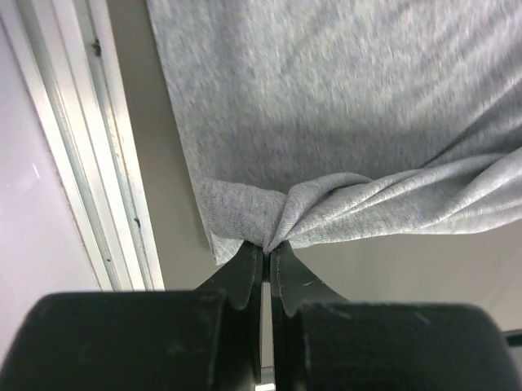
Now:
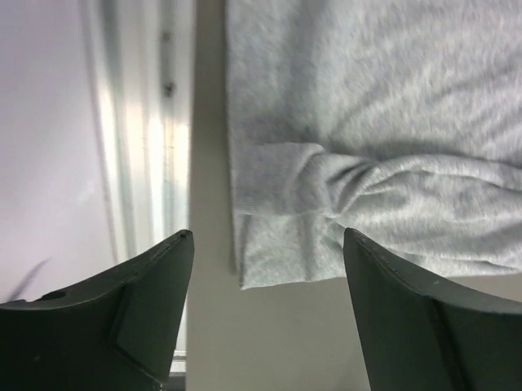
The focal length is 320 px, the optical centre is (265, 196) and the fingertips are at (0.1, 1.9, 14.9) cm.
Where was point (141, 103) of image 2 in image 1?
[74, 85]
